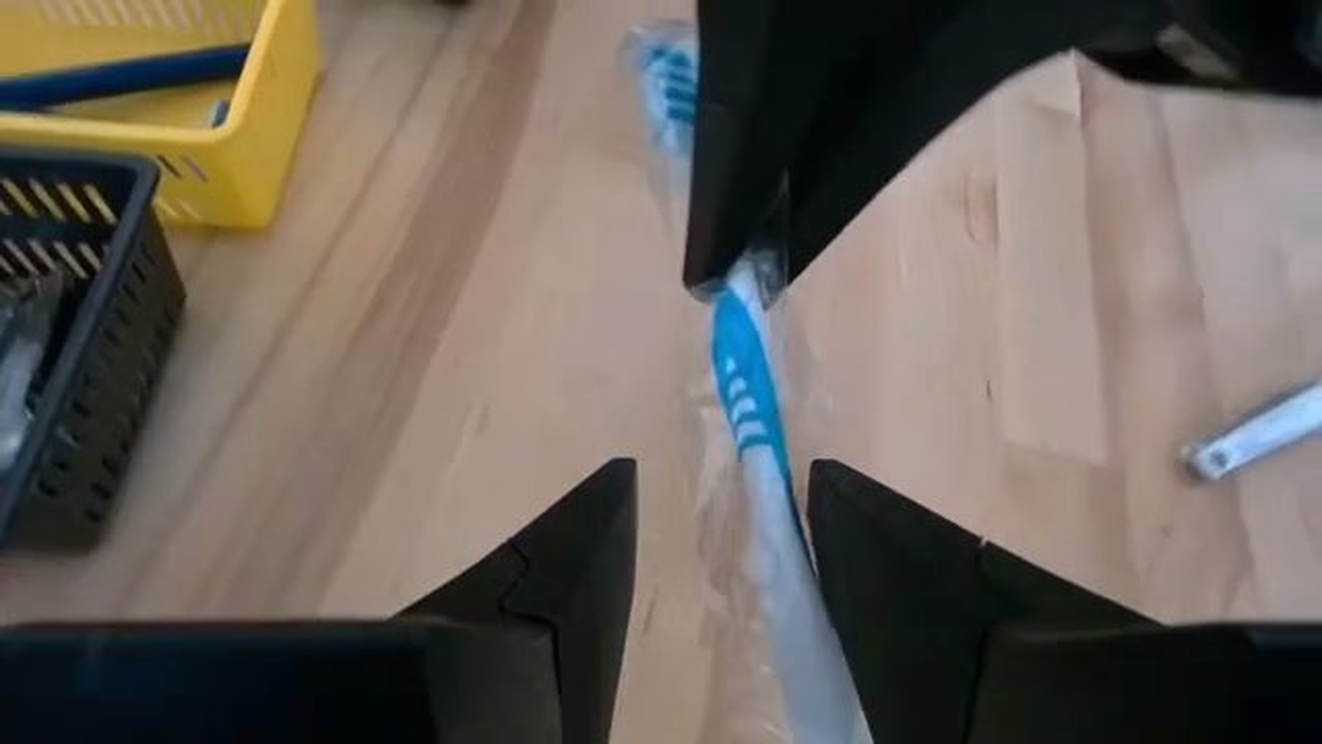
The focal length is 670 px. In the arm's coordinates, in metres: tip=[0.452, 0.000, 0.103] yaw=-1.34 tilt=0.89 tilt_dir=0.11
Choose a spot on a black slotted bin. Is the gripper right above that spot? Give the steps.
Black slotted bin: pixel (79, 228)
Going straight down, the gripper lands at: (728, 495)
Offset right in the picture ~ -0.177 m
Offset up in the picture ~ 0.100 m
Picture right, in the arm's axes = (cos(yaw), sin(yaw)) = (cos(-1.34), sin(-1.34)) = (0.229, -0.973)
Picture up, in the arm's axes = (-sin(yaw), cos(yaw)) = (0.973, 0.229)
Move = offset right * picture right + offset up * picture up = -0.177 * (0.229, -0.973) + 0.100 * (0.973, 0.229) = (0.057, 0.195) m
Goal = tip + move = (0.452, 0.000) + (0.057, 0.195) = (0.509, 0.195) m
Length of the move = sqrt(0.057**2 + 0.195**2) = 0.203 m
Lined up (within 0.02 m)? 0.203 >= 0.02, so no
